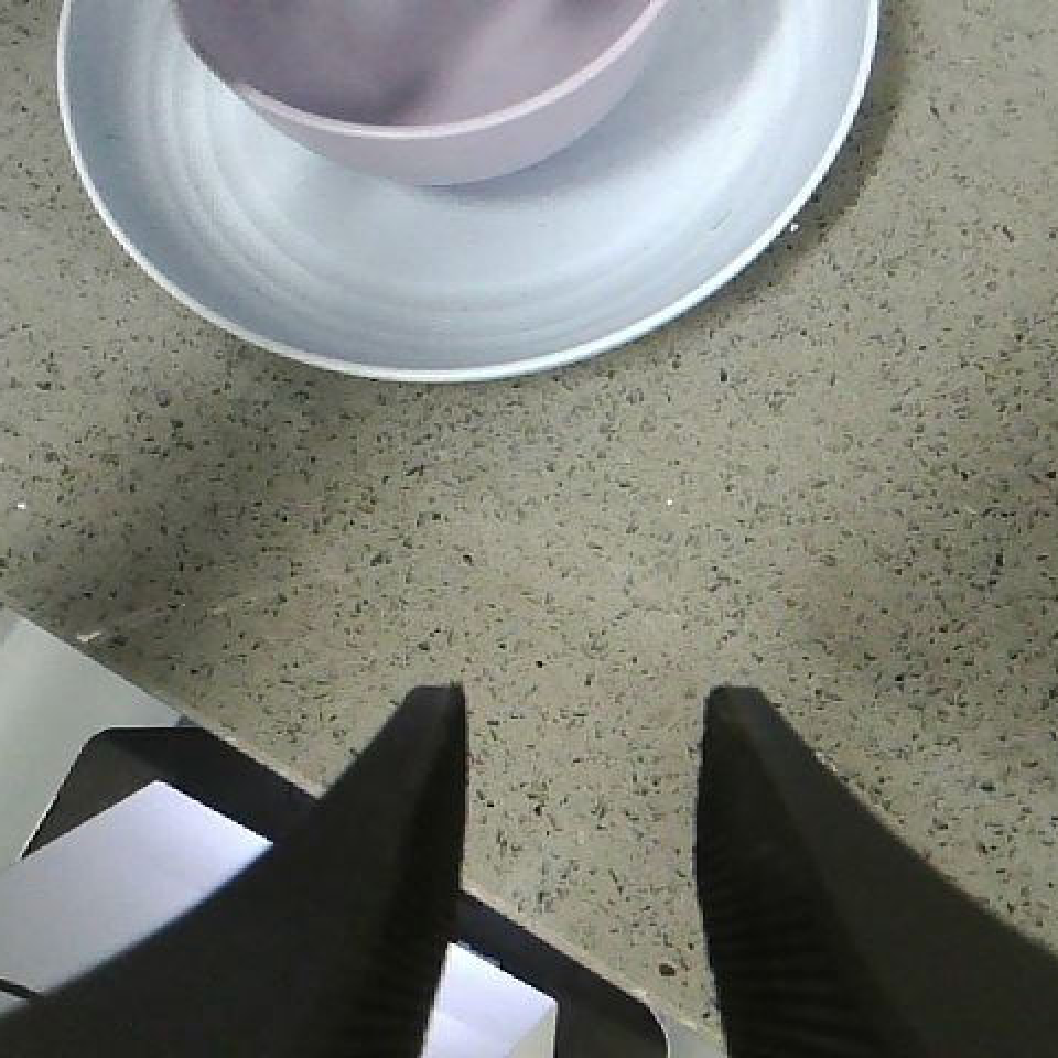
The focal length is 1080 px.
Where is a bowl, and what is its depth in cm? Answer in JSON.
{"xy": [406, 89], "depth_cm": 31.1}
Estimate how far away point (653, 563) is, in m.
0.271
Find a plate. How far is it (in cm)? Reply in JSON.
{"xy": [534, 270], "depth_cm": 29.1}
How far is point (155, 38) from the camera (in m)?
0.314
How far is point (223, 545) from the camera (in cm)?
28.0
